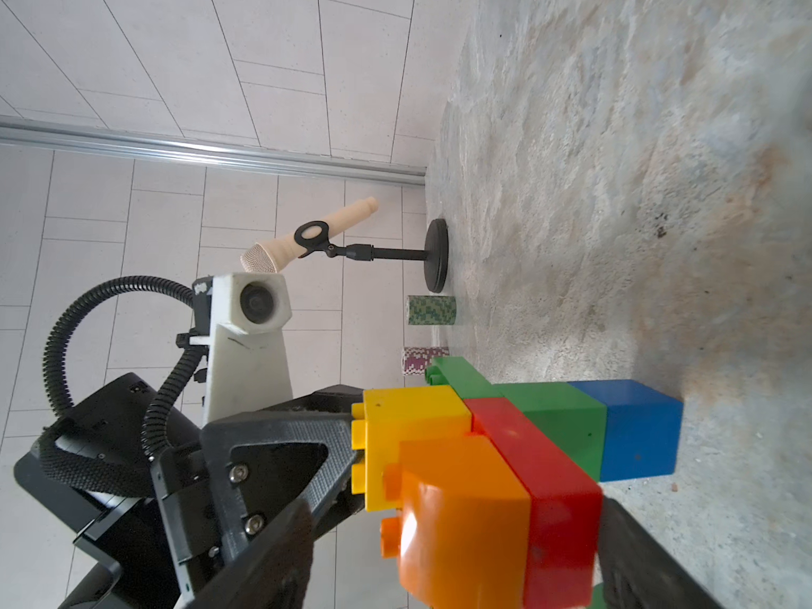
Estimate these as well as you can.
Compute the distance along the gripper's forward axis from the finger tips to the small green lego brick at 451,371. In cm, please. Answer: 8.4 centimetres.
